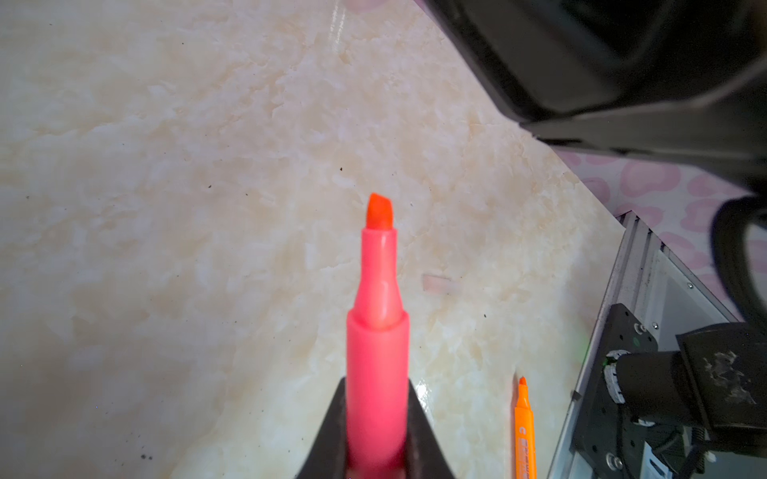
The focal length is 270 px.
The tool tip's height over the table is 132 millimetres.
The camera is 233 millimetres above the table.
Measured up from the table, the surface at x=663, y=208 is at 33 millimetres.
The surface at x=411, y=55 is 0 millimetres above the table.
